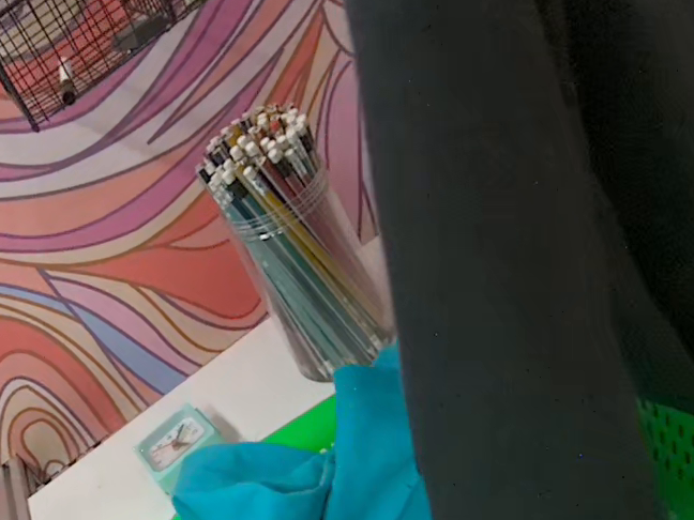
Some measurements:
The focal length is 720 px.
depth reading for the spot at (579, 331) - 15 cm
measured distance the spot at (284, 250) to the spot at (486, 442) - 39 cm
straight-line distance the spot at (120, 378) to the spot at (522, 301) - 63 cm
